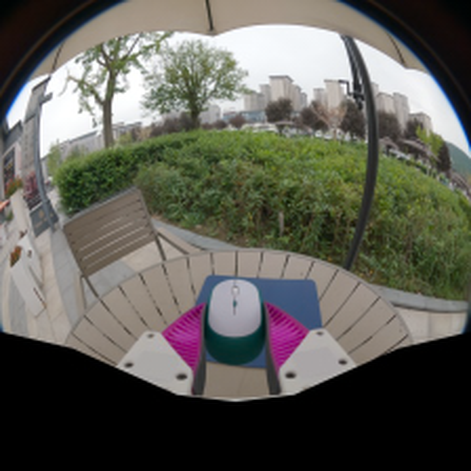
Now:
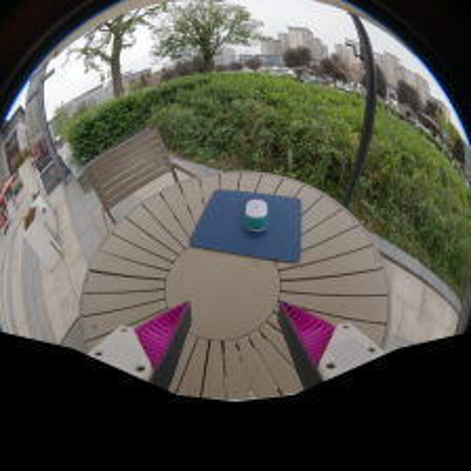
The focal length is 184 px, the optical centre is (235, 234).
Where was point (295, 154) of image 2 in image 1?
[286, 216]
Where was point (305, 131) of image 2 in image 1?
[296, 189]
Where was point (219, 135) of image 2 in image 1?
[206, 199]
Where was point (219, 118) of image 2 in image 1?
[206, 180]
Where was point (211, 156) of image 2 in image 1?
[198, 221]
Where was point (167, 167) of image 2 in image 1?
[150, 235]
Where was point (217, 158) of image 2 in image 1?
[204, 224]
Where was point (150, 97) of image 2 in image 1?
[137, 154]
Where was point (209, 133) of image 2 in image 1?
[195, 196]
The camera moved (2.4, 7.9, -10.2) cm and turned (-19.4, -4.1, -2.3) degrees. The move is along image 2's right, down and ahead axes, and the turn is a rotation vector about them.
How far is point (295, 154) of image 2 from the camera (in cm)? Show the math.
Same point in image 1: (286, 216)
Lens distortion: too large to triangulate
Estimated depth ~ 147.5 cm
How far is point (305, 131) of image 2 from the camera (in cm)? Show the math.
Same point in image 1: (296, 189)
Lens distortion: too large to triangulate
Estimated depth ~ 130.6 cm
